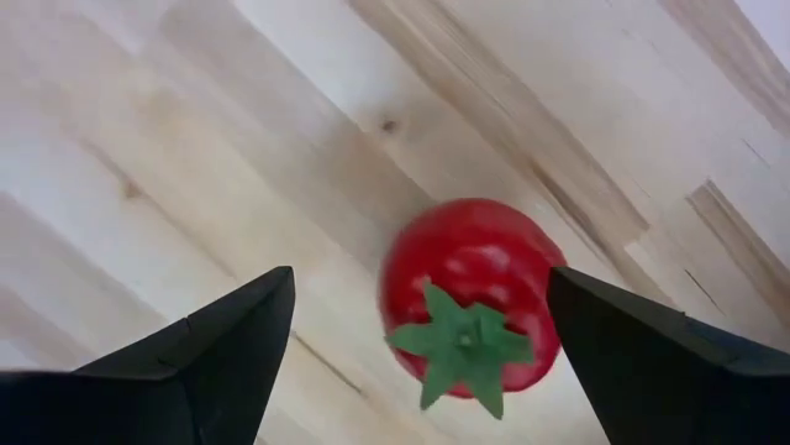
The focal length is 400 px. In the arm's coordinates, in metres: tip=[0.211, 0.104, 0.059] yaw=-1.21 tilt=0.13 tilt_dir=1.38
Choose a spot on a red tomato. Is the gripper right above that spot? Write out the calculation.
Red tomato: at (473, 246)
Where the gripper would land: (433, 258)
Error right in the picture ≈ 0.012 m
Error up in the picture ≈ 0.004 m
Picture right, in the arm's axes = (cos(yaw), sin(yaw)) = (cos(-1.21), sin(-1.21)) = (0.353, -0.936)
Picture up, in the arm's axes = (-sin(yaw), cos(yaw)) = (0.936, 0.353)
Move = error right × picture right + error up × picture up = 0.012 × (0.353, -0.936) + 0.004 × (0.936, 0.353) = (0.008, -0.010) m
New position = tip + move = (0.211, 0.104) + (0.008, -0.010) = (0.219, 0.094) m
Length of the move = √(0.008² + (-0.010)²) = 0.013 m
Lined up (within 0.02 m)? 0.013 < 0.02, so yes
